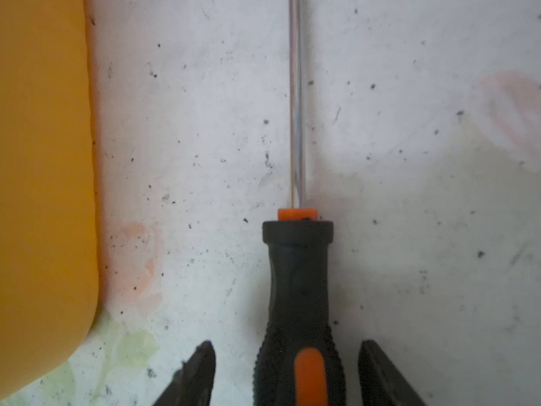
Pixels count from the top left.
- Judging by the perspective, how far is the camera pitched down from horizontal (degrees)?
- about 70°
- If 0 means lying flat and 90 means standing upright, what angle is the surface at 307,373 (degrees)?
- about 29°
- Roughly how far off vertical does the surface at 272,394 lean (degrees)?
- about 72°
